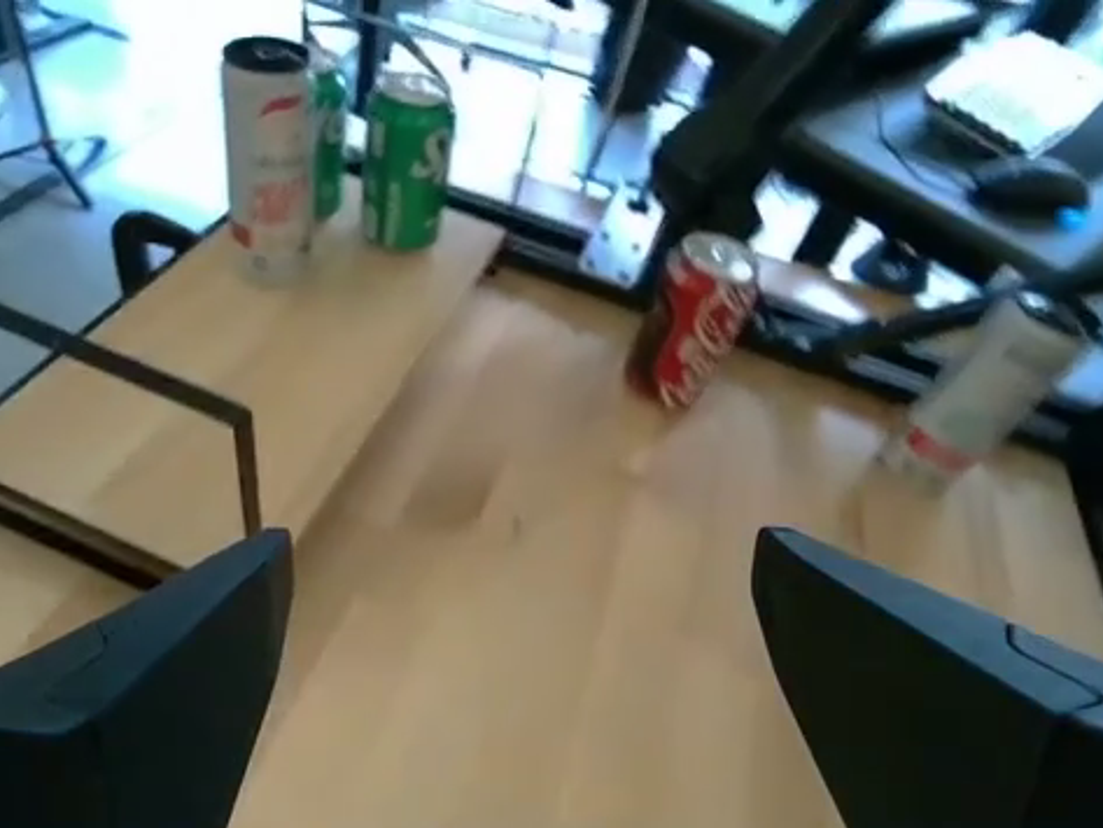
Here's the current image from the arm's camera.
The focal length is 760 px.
Prompt: If I tell someone standing where the camera is to look right of the green can seen at x=409, y=117 to find the red cola can seen at x=696, y=323, is that correct advice?
Options: yes | no
Response: yes

Prompt: In standard image pixel coordinates, would the check x(the green can seen at x=409, y=117) < x(the red cola can seen at x=696, y=323) pass?
Options: no | yes
Response: yes

